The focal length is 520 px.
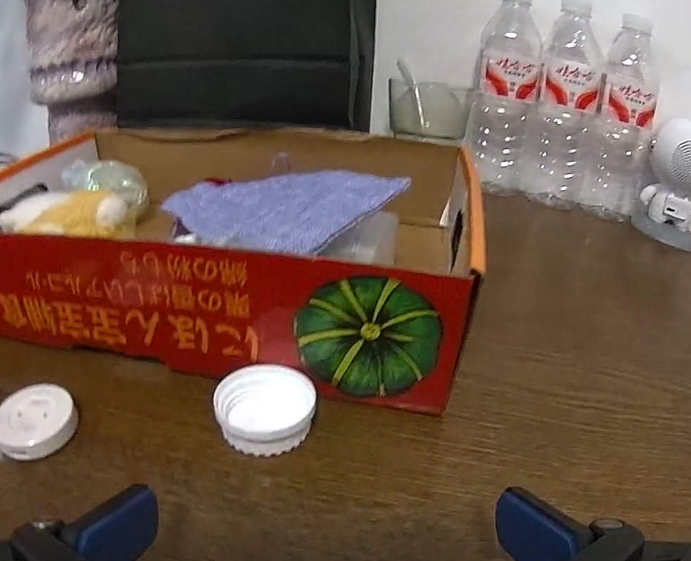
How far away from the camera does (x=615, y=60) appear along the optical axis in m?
0.443

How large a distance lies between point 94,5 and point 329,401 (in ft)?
1.697

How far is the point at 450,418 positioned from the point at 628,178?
15.84 inches

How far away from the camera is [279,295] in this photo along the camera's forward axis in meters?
0.204

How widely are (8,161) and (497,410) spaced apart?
66.8 centimetres

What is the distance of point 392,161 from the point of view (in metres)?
0.396

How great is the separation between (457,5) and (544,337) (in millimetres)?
390

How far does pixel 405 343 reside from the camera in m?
0.203

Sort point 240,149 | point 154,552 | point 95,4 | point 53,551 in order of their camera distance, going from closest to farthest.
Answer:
point 53,551, point 154,552, point 240,149, point 95,4

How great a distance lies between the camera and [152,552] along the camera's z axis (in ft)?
0.494

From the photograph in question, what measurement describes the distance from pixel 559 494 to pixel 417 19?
1.624 feet

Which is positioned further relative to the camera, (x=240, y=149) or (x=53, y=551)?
(x=240, y=149)

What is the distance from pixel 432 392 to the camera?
0.213m

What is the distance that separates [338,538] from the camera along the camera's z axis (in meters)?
0.162

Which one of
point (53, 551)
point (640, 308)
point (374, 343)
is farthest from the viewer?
point (640, 308)

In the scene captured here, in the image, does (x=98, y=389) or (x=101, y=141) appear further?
(x=101, y=141)

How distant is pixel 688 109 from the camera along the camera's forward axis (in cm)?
47.0

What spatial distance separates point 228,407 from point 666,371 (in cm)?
24.9

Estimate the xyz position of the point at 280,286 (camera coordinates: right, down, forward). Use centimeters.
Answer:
(-2.5, 0.2, 20.1)

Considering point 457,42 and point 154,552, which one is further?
point 457,42

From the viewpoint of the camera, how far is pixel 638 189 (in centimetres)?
49.4

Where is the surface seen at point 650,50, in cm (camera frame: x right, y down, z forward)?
(30.6, -24.8, 42.7)

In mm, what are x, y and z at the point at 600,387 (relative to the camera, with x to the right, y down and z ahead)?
(135, 52, 247)
